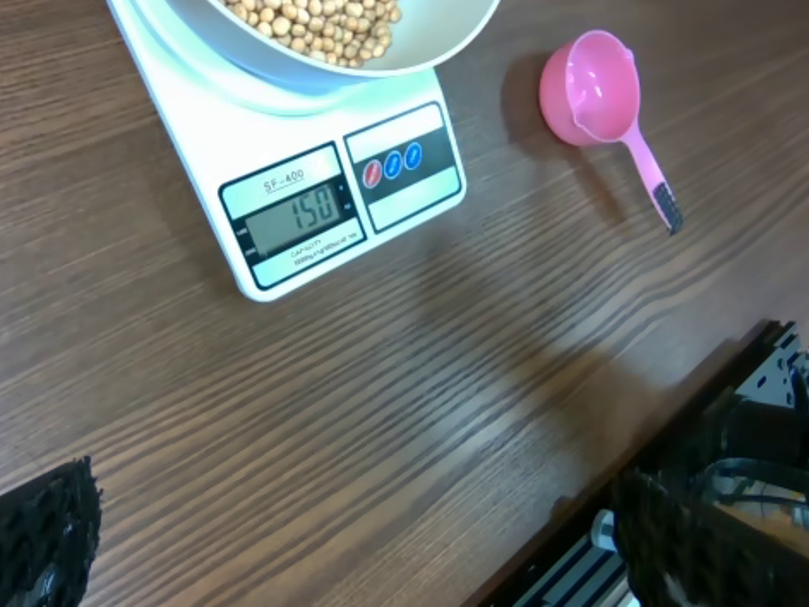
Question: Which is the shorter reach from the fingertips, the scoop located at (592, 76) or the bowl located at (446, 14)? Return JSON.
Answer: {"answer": "bowl"}

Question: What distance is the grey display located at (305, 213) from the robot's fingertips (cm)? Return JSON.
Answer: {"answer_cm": 20.3}

